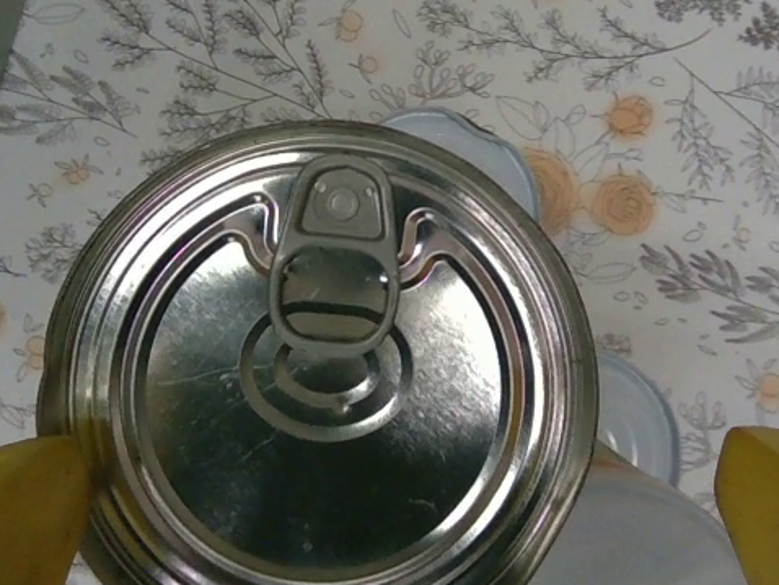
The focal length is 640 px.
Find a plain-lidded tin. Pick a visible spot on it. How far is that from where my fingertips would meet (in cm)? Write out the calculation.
Where the fingertips would meet: at (403, 463), depth ≈ 9.3 cm
Plain-lidded tin: at (352, 429), depth ≈ 9.5 cm
Ahead = object depth − fingertip depth = 9.5 − 9.3 = 0.2 cm
Right of the fingertips ≈ -0.8 cm
Down from the fingertips ≈ -0.4 cm
Distance = √(ahead² + right² + down²) = √(0.2² + (-0.8)² + (-0.4)²) = 0.9 cm
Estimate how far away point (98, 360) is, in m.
0.093
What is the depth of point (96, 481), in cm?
9.2
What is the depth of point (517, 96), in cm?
27.8
